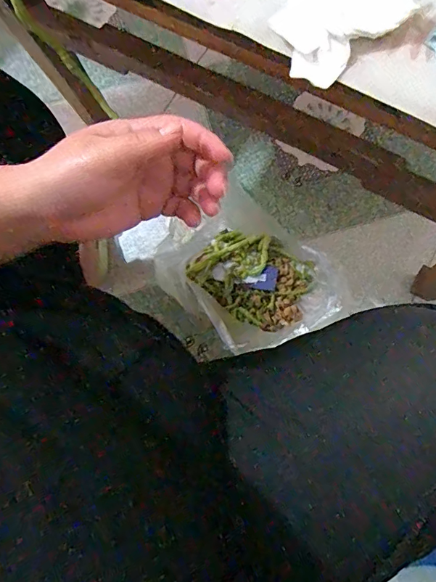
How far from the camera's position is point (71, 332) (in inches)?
13.92

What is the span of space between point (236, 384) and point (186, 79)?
0.333 metres

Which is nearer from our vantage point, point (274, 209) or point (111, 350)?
point (111, 350)

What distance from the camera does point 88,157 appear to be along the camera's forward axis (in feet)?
0.834

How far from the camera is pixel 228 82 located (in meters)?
0.480

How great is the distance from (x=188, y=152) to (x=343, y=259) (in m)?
0.548

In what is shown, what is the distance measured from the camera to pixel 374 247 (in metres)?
0.764

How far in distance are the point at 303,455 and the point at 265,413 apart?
4.9cm

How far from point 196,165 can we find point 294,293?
0.505 m

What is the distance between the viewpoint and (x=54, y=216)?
0.904 feet

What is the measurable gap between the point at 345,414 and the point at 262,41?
0.328m

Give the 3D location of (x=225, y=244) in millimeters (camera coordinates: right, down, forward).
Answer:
(20, -86, 771)

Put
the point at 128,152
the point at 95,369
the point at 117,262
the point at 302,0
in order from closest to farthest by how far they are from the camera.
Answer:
the point at 128,152 < the point at 302,0 < the point at 95,369 < the point at 117,262

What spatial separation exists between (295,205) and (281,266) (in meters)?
0.127

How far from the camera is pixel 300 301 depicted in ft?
2.489

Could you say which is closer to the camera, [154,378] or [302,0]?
[302,0]

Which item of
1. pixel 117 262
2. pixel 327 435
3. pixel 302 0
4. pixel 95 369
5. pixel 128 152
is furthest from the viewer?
pixel 117 262

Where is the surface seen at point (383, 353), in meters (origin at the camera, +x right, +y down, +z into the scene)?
(0.161, 0.058, 0.409)

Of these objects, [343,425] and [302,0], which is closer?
[302,0]

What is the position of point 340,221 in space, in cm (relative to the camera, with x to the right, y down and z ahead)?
(23.5, -13.3, 78.4)

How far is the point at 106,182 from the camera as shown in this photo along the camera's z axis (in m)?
0.265

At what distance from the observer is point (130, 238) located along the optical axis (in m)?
0.801

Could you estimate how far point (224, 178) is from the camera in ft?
0.884
